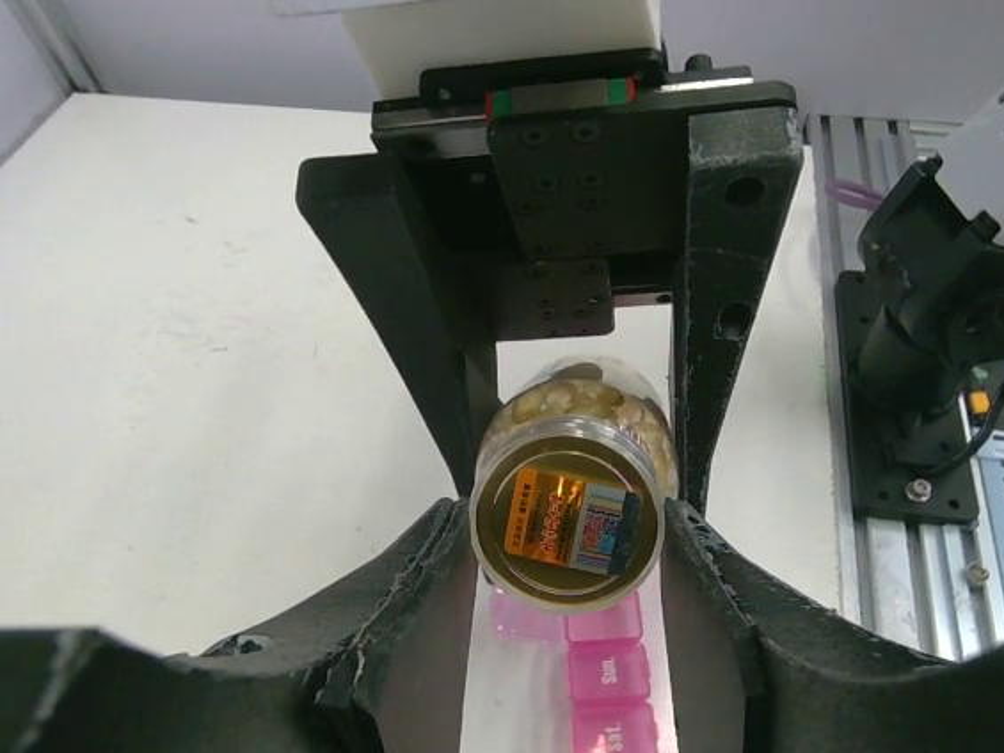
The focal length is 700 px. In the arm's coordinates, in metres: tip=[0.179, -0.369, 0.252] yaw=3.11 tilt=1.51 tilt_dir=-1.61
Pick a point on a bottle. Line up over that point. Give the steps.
Bottle: pixel (574, 478)
Spot straight below the gripper: (569, 517)
Gap right in the picture ≈ 0.002 m
Gap up in the picture ≈ 0.001 m
Picture right, in the arm's axes = (cos(yaw), sin(yaw)) = (cos(3.11), sin(3.11)) = (-1.000, 0.032)
Picture up, in the arm's axes = (-sin(yaw), cos(yaw)) = (-0.032, -1.000)
Move = gap right × picture right + gap up × picture up = 0.002 × (-1.000, 0.032) + 0.001 × (-0.032, -1.000) = (-0.002, -0.001) m
Target = tip + move = (0.179, -0.369) + (-0.002, -0.001) = (0.177, -0.370) m
Distance to move = √((-0.002)² + (-0.001)²) = 0.002 m
Lined up before moving (within 0.02 m)? 0.002 < 0.02, so yes
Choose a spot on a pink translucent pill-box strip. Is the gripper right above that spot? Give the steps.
Pink translucent pill-box strip: pixel (606, 670)
Spot straight below the gripper: (569, 517)
Gap right in the picture ≈ 0.014 m
Gap up in the picture ≈ 0.032 m, after correcting for the viewing angle (in raw pixels, the point is below the landing spot)
Picture right, in the arm's axes = (cos(yaw), sin(yaw)) = (cos(3.11), sin(3.11)) = (-1.000, 0.032)
Picture up, in the arm's axes = (-sin(yaw), cos(yaw)) = (-0.032, -1.000)
Move = gap right × picture right + gap up × picture up = 0.014 × (-1.000, 0.032) + 0.032 × (-0.032, -1.000) = (-0.015, -0.032) m
Target = tip + move = (0.179, -0.369) + (-0.015, -0.032) = (0.164, -0.401) m
Distance to move = √((-0.015)² + (-0.032)²) = 0.035 m
Lined up (within 0.02 m)? 0.035 ≥ 0.02, so no
